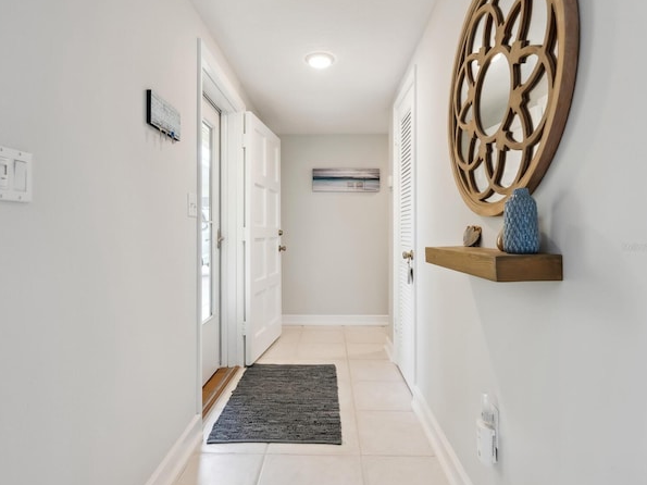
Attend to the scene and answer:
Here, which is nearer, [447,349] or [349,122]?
[447,349]

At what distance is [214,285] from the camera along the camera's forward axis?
2.95 m

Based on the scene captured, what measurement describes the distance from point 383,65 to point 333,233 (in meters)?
2.15

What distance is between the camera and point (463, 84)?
1.52 metres

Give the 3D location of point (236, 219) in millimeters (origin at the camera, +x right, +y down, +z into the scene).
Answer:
(-694, -186, 2966)

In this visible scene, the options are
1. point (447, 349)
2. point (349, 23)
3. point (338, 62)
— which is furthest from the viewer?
point (338, 62)

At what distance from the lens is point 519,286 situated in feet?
3.48

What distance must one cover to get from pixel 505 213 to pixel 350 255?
139 inches

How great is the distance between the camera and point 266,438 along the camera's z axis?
1.95m

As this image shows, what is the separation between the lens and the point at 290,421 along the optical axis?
7.02 feet

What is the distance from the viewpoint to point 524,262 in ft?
2.88

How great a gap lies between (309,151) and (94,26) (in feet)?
11.2

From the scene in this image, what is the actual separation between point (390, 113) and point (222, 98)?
1631mm

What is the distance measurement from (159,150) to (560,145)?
144 cm

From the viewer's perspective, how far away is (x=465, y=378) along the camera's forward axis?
1.49 metres

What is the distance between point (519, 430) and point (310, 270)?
11.5ft

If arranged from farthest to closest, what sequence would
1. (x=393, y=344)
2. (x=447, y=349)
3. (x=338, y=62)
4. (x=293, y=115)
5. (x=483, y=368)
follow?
1. (x=293, y=115)
2. (x=393, y=344)
3. (x=338, y=62)
4. (x=447, y=349)
5. (x=483, y=368)

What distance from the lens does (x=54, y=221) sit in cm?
96

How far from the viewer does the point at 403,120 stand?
9.28 feet

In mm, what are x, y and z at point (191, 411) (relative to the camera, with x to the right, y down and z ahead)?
(-676, 868, 1896)

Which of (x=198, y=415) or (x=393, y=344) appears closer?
(x=198, y=415)

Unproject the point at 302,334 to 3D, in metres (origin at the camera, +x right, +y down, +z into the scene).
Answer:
(-0.23, 0.99, 4.02)

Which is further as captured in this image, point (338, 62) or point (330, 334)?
point (330, 334)
